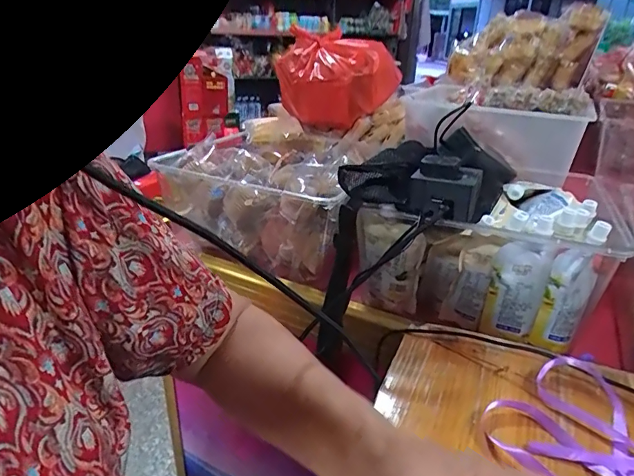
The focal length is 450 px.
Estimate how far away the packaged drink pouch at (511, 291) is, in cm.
50.4
